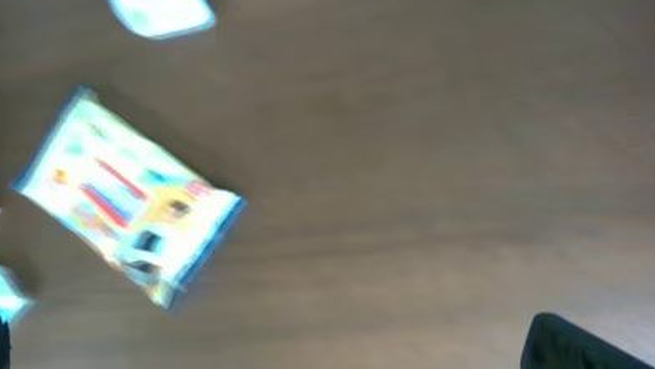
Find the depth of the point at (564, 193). 486 mm
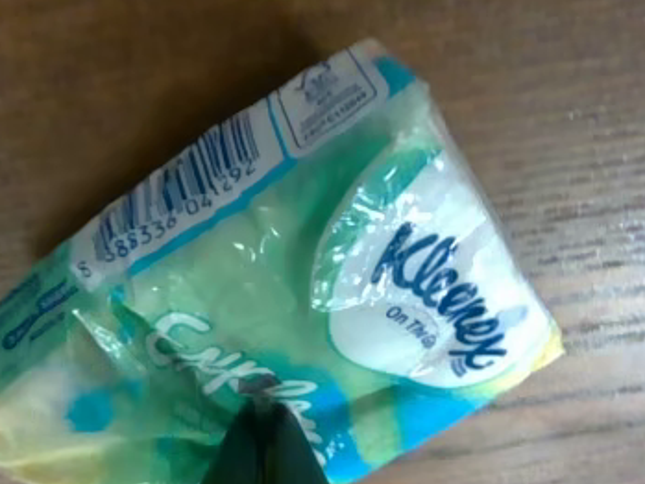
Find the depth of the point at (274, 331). 78 mm
